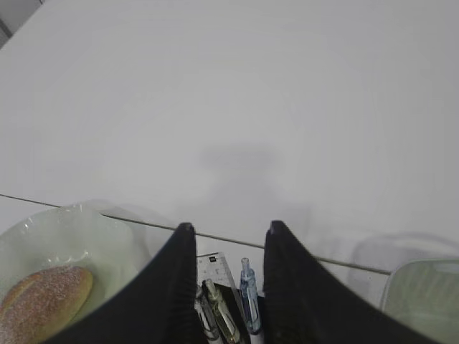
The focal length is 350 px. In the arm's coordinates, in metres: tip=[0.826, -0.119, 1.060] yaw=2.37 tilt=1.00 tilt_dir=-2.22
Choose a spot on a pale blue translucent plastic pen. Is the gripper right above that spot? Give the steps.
Pale blue translucent plastic pen: at (249, 309)
Where the gripper would land: (273, 330)
Gap right in the image ~ -0.015 m
Gap up in the image ~ 0.007 m
Image right, in the arm's axes = (cos(yaw), sin(yaw)) = (cos(2.37), sin(2.37)) = (-0.717, 0.697)
Image up, in the arm's axes = (-sin(yaw), cos(yaw)) = (-0.697, -0.717)
Move = gap right * image right + gap up * image up = -0.015 * (-0.717, 0.697) + 0.007 * (-0.697, -0.717) = (0.006, -0.015) m
Goal = tip + move = (0.826, -0.119) + (0.006, -0.015) = (0.832, -0.134) m
Length of the move = sqrt(0.006**2 + (-0.015)**2) = 0.016 m
Lined up (within 0.02 m)? 0.016 < 0.02, so yes
